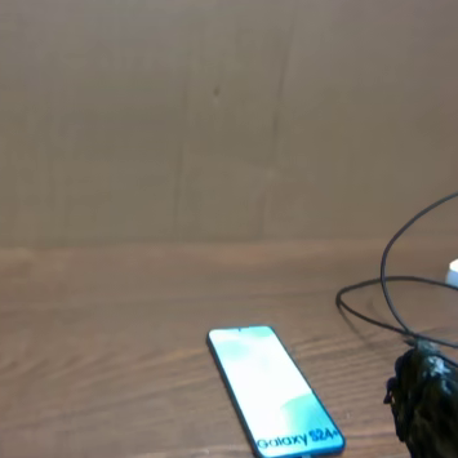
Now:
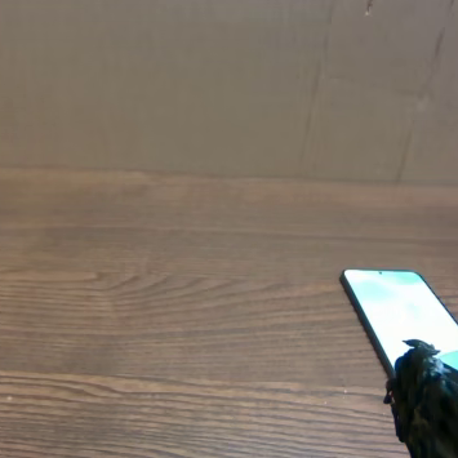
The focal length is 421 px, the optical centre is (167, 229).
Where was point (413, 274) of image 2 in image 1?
[266, 328]
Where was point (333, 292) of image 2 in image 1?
[200, 354]
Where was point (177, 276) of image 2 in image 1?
[55, 357]
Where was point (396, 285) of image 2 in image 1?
[252, 341]
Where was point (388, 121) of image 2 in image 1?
[244, 188]
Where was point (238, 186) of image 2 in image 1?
[117, 254]
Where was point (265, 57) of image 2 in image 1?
[131, 138]
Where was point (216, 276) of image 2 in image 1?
[93, 352]
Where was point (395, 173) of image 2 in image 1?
[256, 231]
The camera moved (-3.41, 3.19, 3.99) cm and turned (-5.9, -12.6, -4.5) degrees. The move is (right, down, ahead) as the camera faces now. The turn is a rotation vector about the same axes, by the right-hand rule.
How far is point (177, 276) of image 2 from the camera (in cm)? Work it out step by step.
Match in image 1: (55, 357)
Lens distortion: small
Without the rotation = (55, 357) rotated by (5.9, 12.6, 4.5) degrees = (144, 302)
Parallax in x = 144 - 177 = -33 px
Pixels from centre = 144 - 167 = -23 px
Depth = (focal length * move right - pixels from centre * move ahead) / parallax = (421 * (-3.41) - (-23) * 3.99) / (-33) = (-1435.61 - (-91.77)) / (-33) = -1343.84 / (-33) = 40.7 cm
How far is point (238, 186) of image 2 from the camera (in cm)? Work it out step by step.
Match in image 1: (117, 254)
Lens distortion: small
Without the rotation = (117, 254) rotated by (5.9, 12.6, 4.5) degrees = (210, 210)
Parallax in x = 210 - 238 = -28 px
Pixels from centre = 210 - 167 = 43 px
Depth = (focal length * move right - pixels from centre * move ahead) / parallax = (421 * (-3.41) - 43 * 3.99) / (-28) = (-1435.61 - 171.57) / (-28) = -1607.18 / (-28) = 57.4 cm
